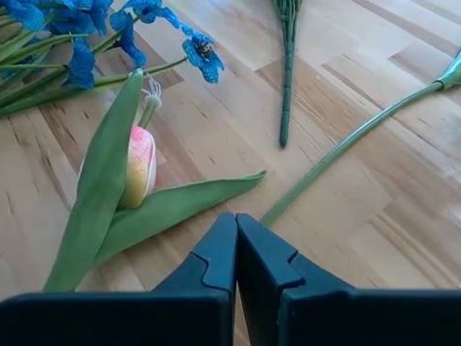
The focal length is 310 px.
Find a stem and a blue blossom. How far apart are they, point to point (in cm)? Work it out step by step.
Stem: pixel (280, 206), depth: about 15.6 cm
Blue blossom: pixel (197, 46), depth: about 17.4 cm
Difference in the image plane: about 9.7 cm
Depth difference = 17.4 - 15.6 = 1.8 cm
Straight-line distance = sqrt(difference in the image plane^2 + depth difference^2) = sqrt(9.7^2 + 1.8^2) = 9.9 cm
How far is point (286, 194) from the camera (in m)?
0.160
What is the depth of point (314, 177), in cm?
16.7
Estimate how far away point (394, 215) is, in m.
0.156
